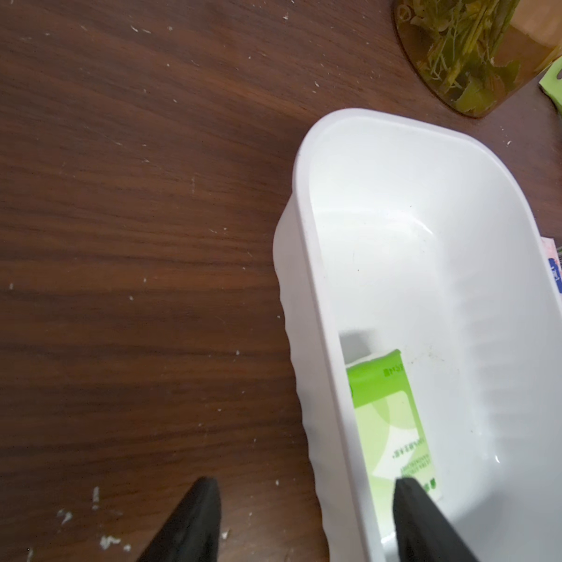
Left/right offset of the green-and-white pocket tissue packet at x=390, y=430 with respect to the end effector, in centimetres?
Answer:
right: 3.7 cm
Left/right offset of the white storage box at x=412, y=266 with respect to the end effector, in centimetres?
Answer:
right: 7.2 cm
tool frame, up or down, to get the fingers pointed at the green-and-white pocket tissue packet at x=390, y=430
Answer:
down
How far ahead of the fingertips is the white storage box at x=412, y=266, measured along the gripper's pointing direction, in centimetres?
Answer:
roughly 15.6 cm
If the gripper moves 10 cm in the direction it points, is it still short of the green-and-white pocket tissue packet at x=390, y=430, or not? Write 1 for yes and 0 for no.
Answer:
0
